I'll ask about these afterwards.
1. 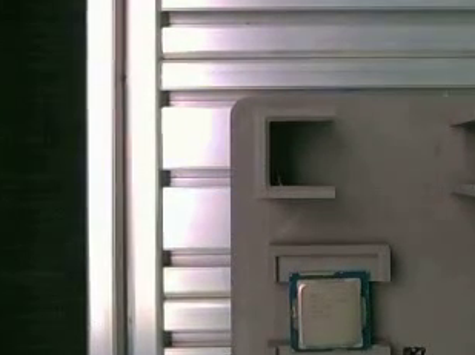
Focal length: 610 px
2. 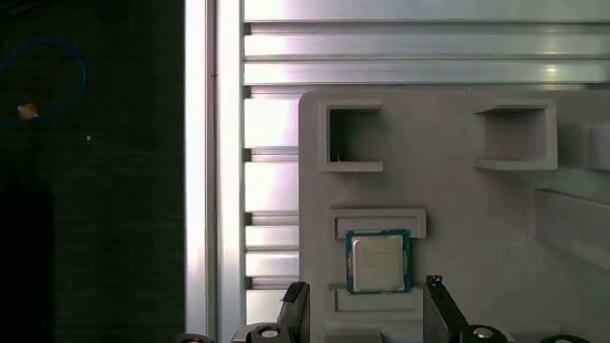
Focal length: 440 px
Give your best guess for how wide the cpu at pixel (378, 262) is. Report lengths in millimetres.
38

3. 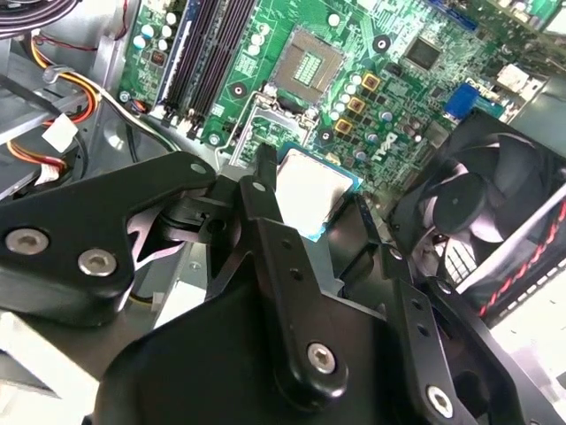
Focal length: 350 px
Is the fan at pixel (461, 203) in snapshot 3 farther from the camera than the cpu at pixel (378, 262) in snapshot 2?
nope

